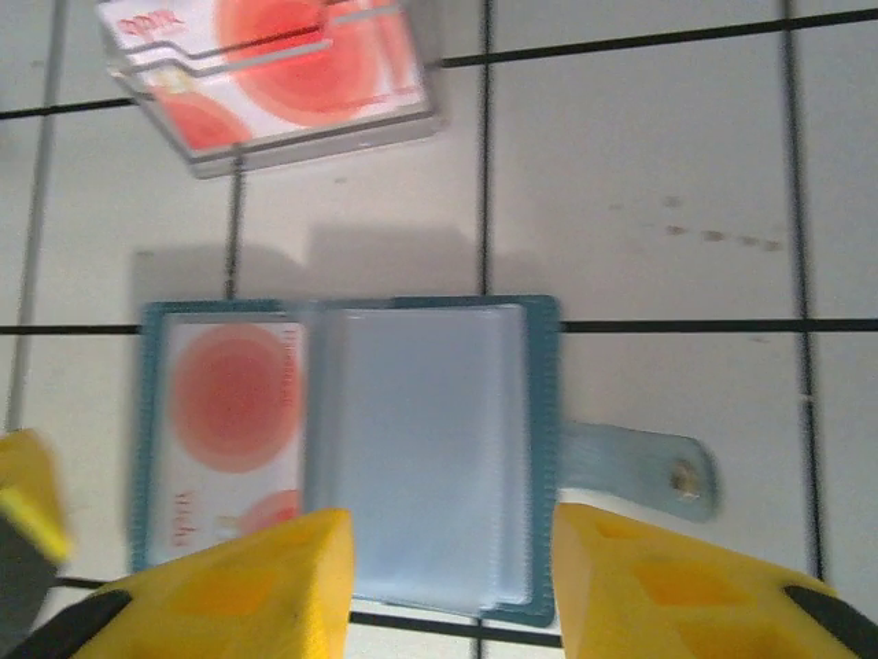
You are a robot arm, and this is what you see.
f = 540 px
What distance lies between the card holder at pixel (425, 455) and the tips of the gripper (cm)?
8.7

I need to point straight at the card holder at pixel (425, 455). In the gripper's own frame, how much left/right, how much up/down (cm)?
0.7 to the left, then 4.3 down

